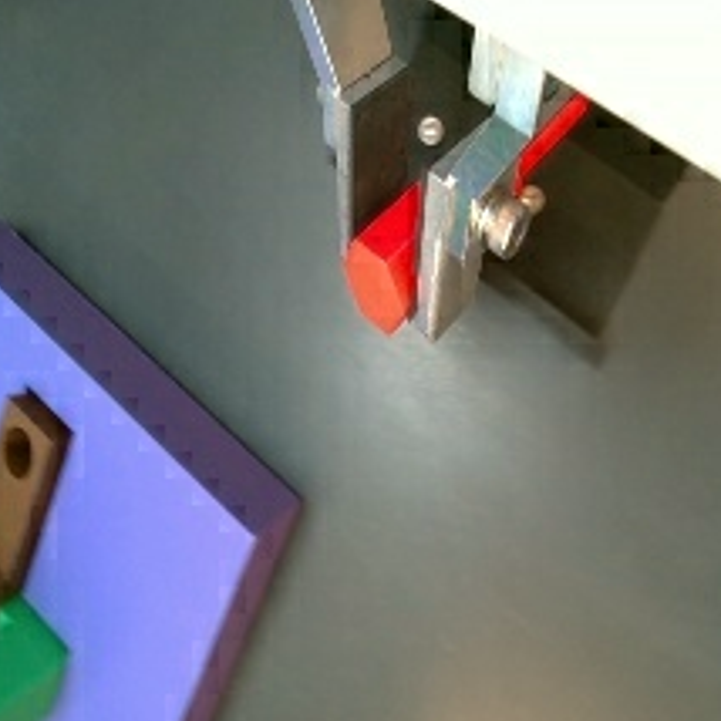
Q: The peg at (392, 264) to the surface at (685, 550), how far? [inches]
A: The estimated distance from the surface at (685, 550) to the peg at (392, 264) is 6.9 in.
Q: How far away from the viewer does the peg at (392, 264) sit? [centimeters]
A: Measured from the camera, the peg at (392, 264) is 14.5 cm away.
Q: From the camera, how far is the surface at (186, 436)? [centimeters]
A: The depth of the surface at (186, 436) is 25.8 cm.
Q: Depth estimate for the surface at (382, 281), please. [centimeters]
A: From where the picture was taken, the surface at (382, 281) is about 14.8 cm away.
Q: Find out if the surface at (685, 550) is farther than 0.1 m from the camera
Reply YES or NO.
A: YES.
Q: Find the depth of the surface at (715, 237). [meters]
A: The surface at (715, 237) lies at roughly 0.216 m from the camera.
